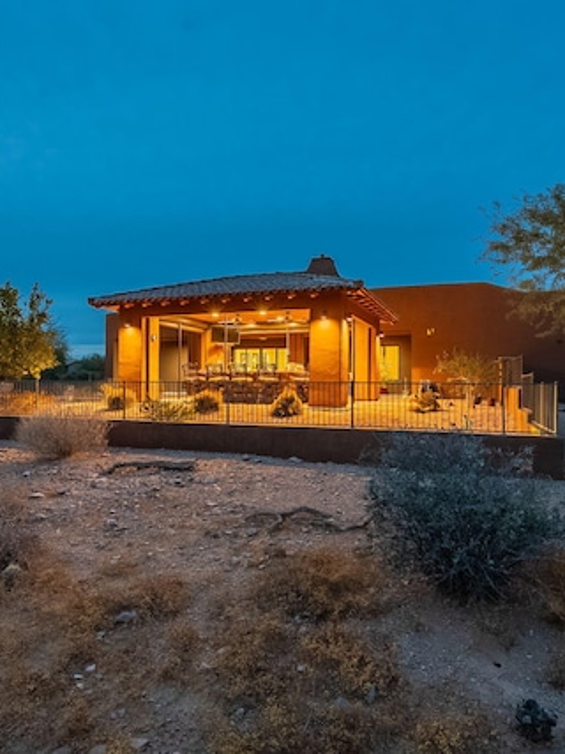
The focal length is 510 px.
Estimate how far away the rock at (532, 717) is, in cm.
237.1
